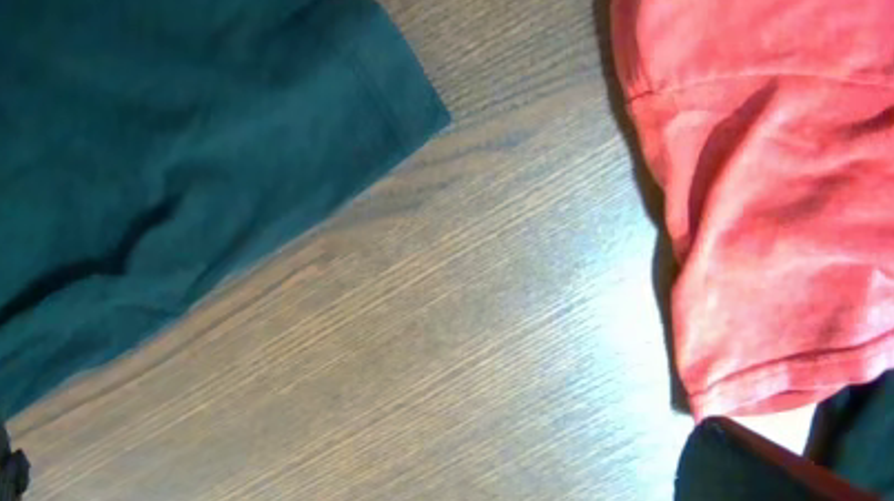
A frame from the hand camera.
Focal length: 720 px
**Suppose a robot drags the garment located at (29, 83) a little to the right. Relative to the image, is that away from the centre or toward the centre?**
Toward the centre.

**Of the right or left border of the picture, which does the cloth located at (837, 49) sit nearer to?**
Right.

